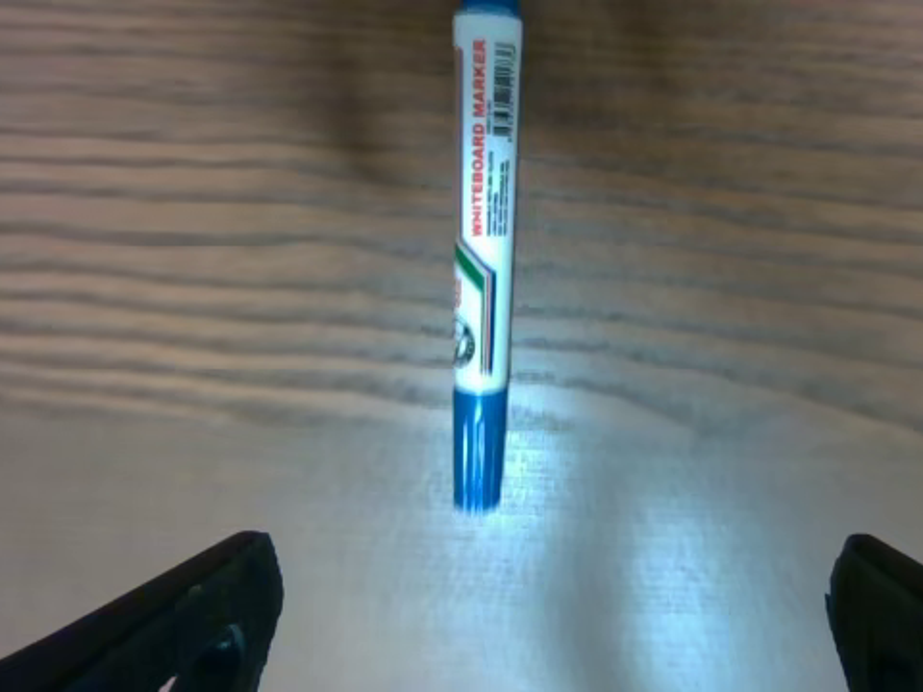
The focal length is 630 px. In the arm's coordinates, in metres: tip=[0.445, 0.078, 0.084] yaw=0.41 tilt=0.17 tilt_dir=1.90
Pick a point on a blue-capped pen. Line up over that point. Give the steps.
Blue-capped pen: at (477, 41)
Going straight down, the gripper lands at: (541, 373)
Gap right in the picture ≈ -0.015 m
Gap up in the picture ≈ 0.085 m
Picture right, in the arm's axes = (cos(yaw), sin(yaw)) = (cos(0.41), sin(0.41)) = (0.917, 0.399)
Picture up, in the arm's axes = (-sin(yaw), cos(yaw)) = (-0.399, 0.917)
Move = gap right · picture right + gap up · picture up = -0.015 · (0.917, 0.399) + 0.085 · (-0.399, 0.917) = (-0.048, 0.072) m
New position = tip + move = (0.445, 0.078) + (-0.048, 0.072) = (0.397, 0.150) m
Length of the move = √((-0.048)² + 0.072²) = 0.087 m
Lined up to begin with (within 0.02 m)? 0.087 ≥ 0.02, so no
